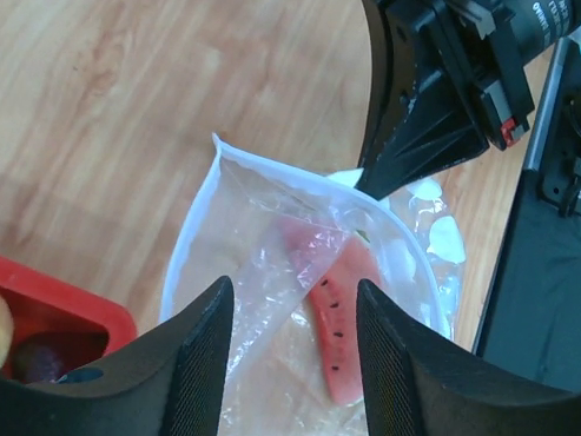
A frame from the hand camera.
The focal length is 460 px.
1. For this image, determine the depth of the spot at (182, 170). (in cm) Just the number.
35.6
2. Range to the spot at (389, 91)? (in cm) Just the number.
23.7
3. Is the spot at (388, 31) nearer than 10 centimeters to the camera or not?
no
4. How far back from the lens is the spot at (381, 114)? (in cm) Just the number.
24.7
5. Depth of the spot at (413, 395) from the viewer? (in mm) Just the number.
78
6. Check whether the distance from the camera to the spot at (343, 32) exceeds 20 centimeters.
yes
